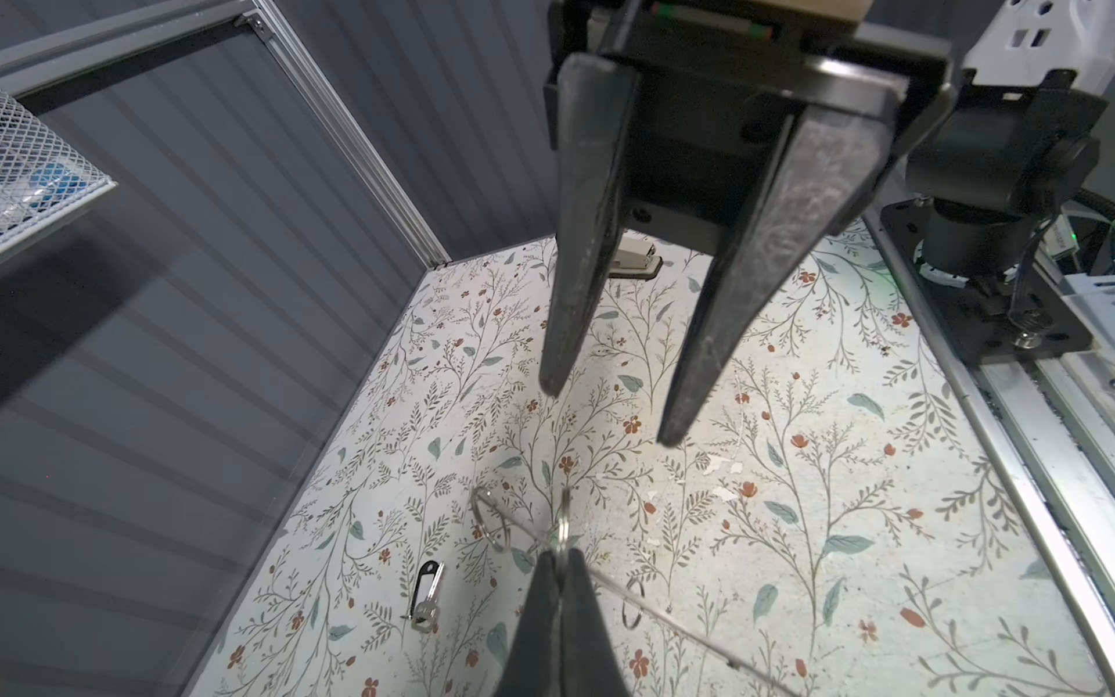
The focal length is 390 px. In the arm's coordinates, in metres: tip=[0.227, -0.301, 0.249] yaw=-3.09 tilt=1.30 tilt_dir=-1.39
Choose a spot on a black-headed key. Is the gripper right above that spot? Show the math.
Black-headed key: at (426, 595)
Spot straight below the gripper: below the picture
Error right in the picture ~ -0.237 m
Error up in the picture ~ 0.083 m
Picture right, in the arm's axes = (cos(yaw), sin(yaw)) = (cos(-3.09), sin(-3.09)) = (-0.999, -0.052)
Picture up, in the arm's axes = (-sin(yaw), cos(yaw)) = (0.052, -0.999)
Move = error right * picture right + error up * picture up = -0.237 * (-0.999, -0.052) + 0.083 * (0.052, -0.999) = (0.241, -0.071) m
Target = tip + move = (0.227, -0.301) + (0.241, -0.071) = (0.468, -0.372) m
Length of the move = sqrt(0.241**2 + (-0.071)**2) = 0.251 m
Lined up (within 0.02 m)? 0.251 >= 0.02, so no
